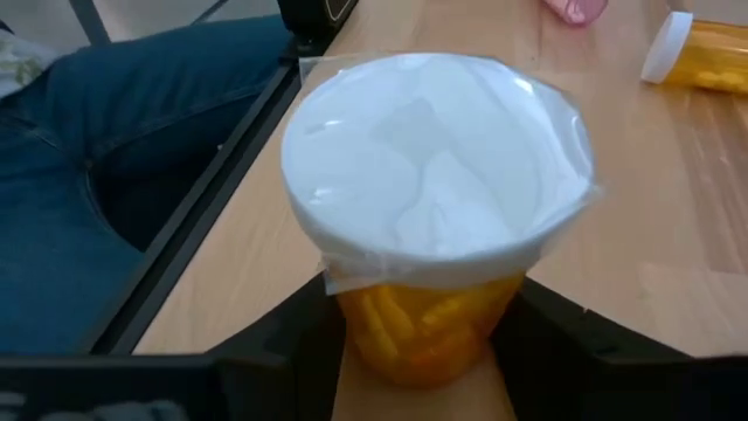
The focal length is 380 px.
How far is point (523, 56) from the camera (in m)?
0.160
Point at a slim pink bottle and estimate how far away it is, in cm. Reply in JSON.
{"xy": [577, 16], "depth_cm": 17.2}
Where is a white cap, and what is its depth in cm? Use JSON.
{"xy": [671, 39], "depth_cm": 14.0}
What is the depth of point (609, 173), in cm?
11.8
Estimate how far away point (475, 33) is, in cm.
17.4
